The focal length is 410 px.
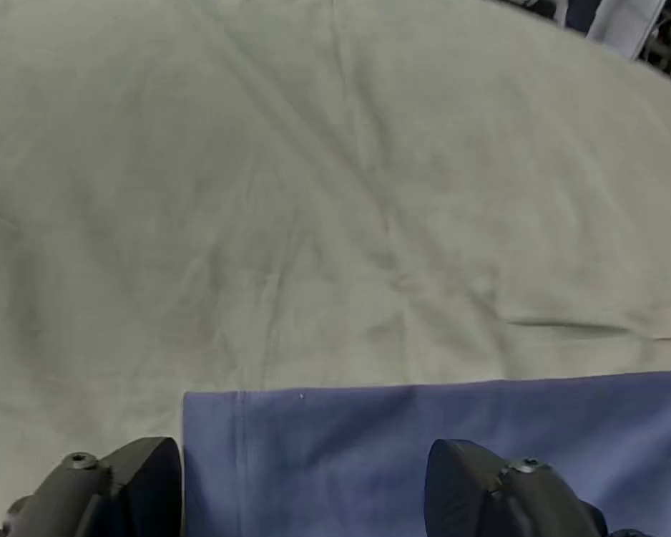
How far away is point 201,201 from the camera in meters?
0.17

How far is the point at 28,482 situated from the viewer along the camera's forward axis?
0.09 meters

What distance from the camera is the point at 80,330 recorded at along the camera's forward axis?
12.3 cm

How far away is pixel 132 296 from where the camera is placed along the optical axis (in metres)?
0.13

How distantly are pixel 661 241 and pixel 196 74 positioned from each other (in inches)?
13.71

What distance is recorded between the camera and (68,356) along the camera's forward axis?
0.12 meters

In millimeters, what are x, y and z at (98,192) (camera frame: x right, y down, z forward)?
(-105, -34, 159)

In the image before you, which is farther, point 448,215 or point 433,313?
point 448,215

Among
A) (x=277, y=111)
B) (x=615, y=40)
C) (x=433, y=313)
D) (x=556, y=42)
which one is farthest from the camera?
(x=615, y=40)

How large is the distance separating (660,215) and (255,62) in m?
0.34

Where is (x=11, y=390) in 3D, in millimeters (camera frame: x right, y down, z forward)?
(-107, 42, 103)

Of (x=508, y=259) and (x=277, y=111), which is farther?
(x=277, y=111)

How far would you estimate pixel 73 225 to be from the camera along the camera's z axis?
0.14 metres

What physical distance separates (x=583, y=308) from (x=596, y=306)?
0.01m

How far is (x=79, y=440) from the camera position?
4.51 inches

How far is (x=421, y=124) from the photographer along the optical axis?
24.8 cm

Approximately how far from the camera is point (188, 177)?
6.90 inches

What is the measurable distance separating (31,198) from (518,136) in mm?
306

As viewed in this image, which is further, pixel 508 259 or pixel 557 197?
pixel 557 197

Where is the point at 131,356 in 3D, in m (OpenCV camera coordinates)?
(-0.071, 0.031, 0.129)

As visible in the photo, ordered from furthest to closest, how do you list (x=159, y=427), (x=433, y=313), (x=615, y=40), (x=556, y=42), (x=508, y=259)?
1. (x=615, y=40)
2. (x=556, y=42)
3. (x=508, y=259)
4. (x=433, y=313)
5. (x=159, y=427)

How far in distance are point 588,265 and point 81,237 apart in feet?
0.82

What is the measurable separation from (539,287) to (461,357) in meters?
0.07
